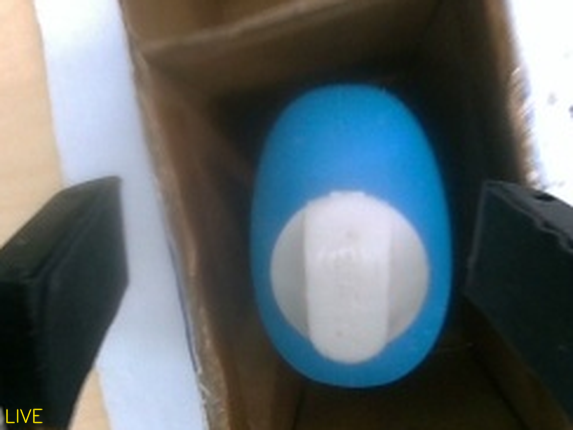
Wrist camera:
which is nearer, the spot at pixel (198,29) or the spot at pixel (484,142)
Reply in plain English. Comparing how far the spot at pixel (198,29) and the spot at pixel (484,142) are from the camera, the nearer is the spot at pixel (484,142).
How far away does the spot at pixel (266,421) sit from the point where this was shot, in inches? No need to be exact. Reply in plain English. In camera coordinates, the spot at pixel (266,421) has a depth of 7 in.
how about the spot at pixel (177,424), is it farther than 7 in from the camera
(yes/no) yes
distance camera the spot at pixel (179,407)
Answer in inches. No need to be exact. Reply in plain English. The picture puts the spot at pixel (179,407) at a depth of 13 in.
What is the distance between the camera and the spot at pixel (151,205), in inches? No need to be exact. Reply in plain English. The spot at pixel (151,205) has a depth from the camera of 13 in.
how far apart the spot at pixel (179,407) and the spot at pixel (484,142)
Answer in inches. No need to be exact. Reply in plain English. A string stretched from the spot at pixel (179,407) to the spot at pixel (484,142) would measure 10 in.
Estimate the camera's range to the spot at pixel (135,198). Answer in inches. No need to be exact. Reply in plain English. Seen from the camera, the spot at pixel (135,198) lies at a depth of 13 in.
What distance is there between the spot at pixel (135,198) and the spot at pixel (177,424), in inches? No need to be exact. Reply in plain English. Between the spot at pixel (135,198) and the spot at pixel (177,424), the distance is 6 in.
